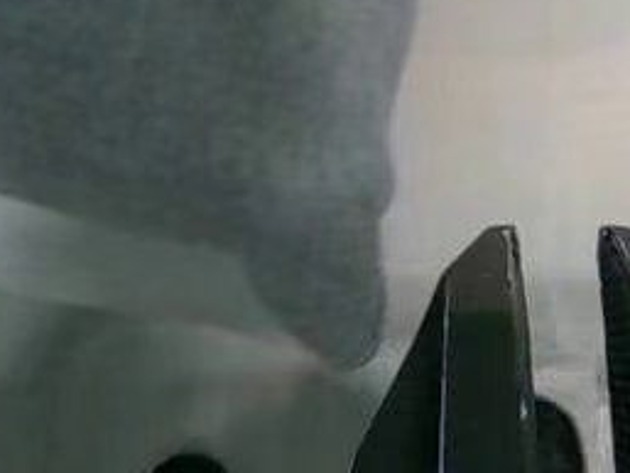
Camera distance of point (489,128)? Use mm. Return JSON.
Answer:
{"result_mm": 237}
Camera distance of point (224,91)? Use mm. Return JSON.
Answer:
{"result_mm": 159}
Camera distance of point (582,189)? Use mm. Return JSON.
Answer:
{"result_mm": 233}
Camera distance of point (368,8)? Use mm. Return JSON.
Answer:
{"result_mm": 169}
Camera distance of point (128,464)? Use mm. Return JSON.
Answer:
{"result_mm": 751}
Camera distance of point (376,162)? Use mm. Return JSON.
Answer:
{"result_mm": 170}
